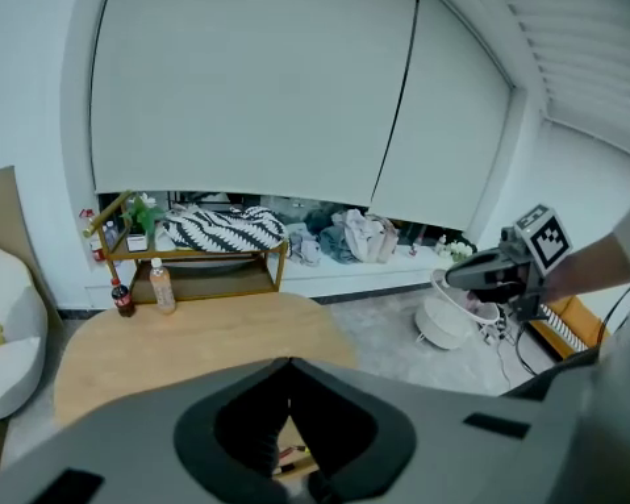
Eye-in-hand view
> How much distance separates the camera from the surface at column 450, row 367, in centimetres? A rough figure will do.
That's 125 centimetres.
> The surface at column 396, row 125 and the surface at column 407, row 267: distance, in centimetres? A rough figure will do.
Just about 117 centimetres.
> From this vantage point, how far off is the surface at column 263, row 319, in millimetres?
The depth is 720 millimetres.
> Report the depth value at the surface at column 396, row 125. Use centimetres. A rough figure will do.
Around 123 centimetres.
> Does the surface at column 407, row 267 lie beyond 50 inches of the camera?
Yes
